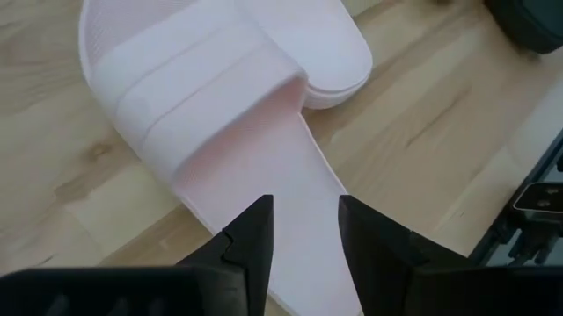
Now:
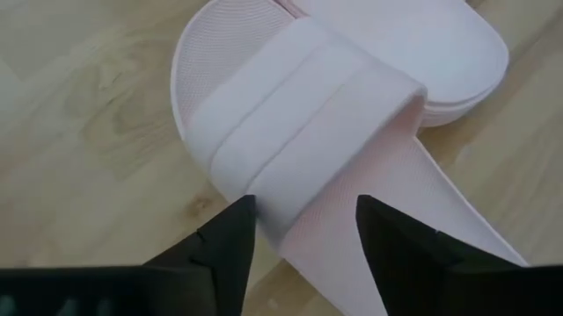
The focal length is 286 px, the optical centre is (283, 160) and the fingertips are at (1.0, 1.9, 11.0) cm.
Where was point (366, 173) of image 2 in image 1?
[255, 136]
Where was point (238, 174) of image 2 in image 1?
[139, 121]
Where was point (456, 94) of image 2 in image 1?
[332, 85]
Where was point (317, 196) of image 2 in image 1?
[206, 144]
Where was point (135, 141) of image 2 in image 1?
[28, 78]
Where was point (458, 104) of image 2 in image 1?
[333, 93]
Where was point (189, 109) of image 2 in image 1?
[97, 55]
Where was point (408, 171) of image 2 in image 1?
[291, 140]
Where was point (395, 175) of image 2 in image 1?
[280, 141]
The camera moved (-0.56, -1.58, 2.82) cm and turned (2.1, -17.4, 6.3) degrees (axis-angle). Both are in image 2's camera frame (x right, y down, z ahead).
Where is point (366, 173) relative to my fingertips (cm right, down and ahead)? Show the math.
In image 1: (255, 136)
Lens distortion: small
With the camera's turn undone = (255, 136) rotated by (-2.1, 17.4, -6.3) degrees = (341, 145)
Disparity in y = 145 - 173 = -28 px
Pixels from centre = 145 - 160 = -15 px
Depth = (focal length * move down - pixels from centre * move ahead) / disparity = (286 * (-1.58) - (-15) * 2.82) / (-28) = (-451.88 - (-42.3)) / (-28) = -409.58 / (-28) = 14.6 cm
Right of the camera = (x - centre x) * depth / focal length = (366 - 283) * 14.6 / 286 = 4.2 cm
Down from the camera = (y - centre y) * depth / focal length = (173 - 160) * 14.6 / 286 = 0.7 cm
From the fingertips = (right, down, depth) - fingertips = (4.2, 0.7, 14.6) - (1.0, 1.9, 11.0) = (3.2, -1.2, 3.6) cm
Would closing now pinch that exact spot? no
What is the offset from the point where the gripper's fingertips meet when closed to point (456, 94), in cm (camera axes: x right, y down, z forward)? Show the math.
In image 1: (332, 85)
Lens distortion: small
With the camera's turn undone = (332, 85) rotated by (-2.1, 17.4, -6.3) degrees = (419, 79)
Disparity in x = 419 - 456 = -37 px
Pixels from centre = 419 - 283 = 136 px
Depth = (focal length * move right - pixels from centre * move ahead) / disparity = (286 * (-0.56) - 136 * 2.82) / (-37) = (-160.16 - 383.52) / (-37) = -543.68 / (-37) = 14.7 cm
Right of the camera ~ 9.0 cm
Down from the camera ~ -3.5 cm
From the fingertips = (right, down, depth) - fingertips = (9.0, -3.5, 14.7) - (1.0, 1.9, 11.0) = (8.0, -5.4, 3.7) cm
Would closing now pinch that exact spot? no
